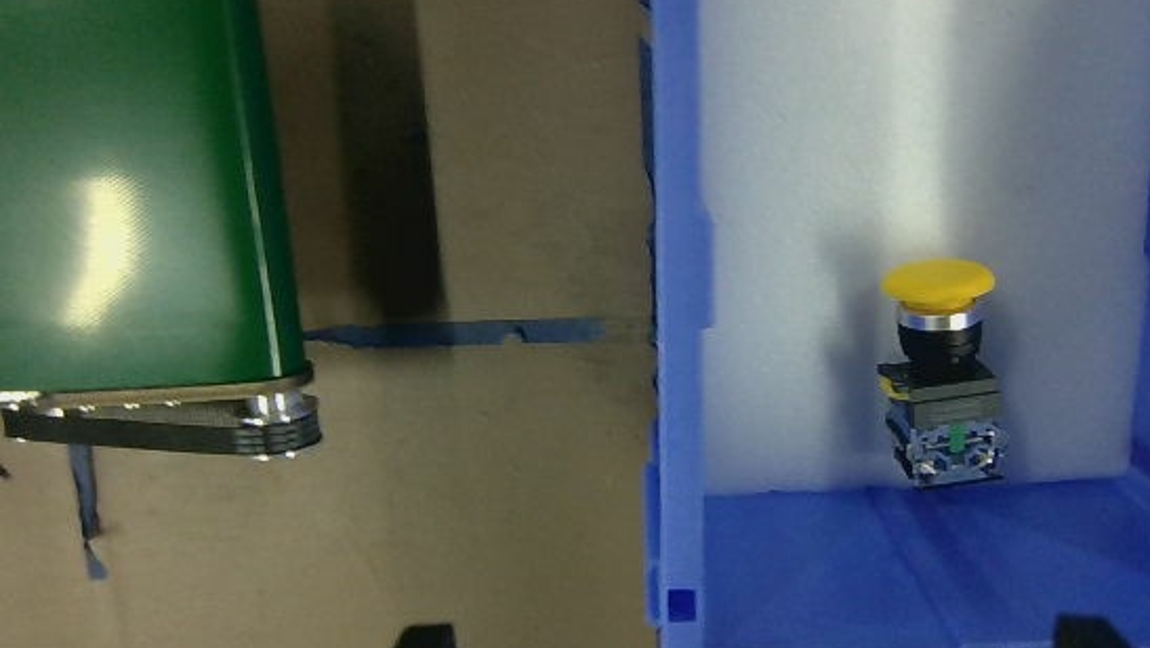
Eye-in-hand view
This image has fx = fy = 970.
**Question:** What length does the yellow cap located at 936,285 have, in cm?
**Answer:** 3.7 centimeters

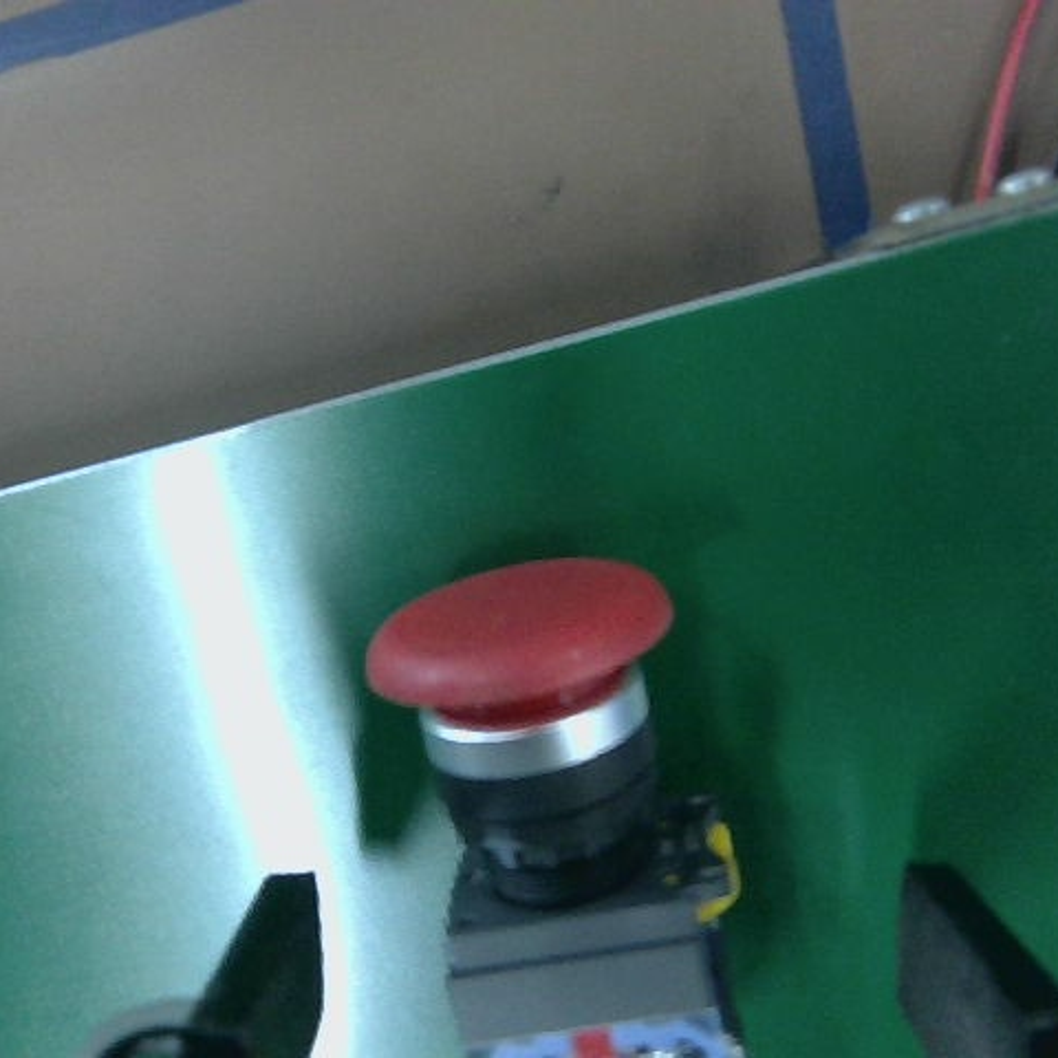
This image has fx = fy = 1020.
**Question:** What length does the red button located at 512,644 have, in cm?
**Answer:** 4.1 centimeters

